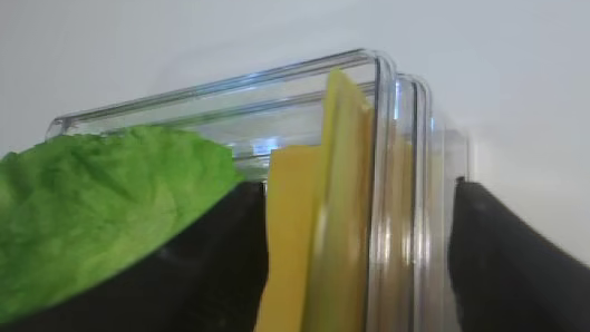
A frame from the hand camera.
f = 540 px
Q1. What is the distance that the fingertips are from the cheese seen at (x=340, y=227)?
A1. 17 millimeters

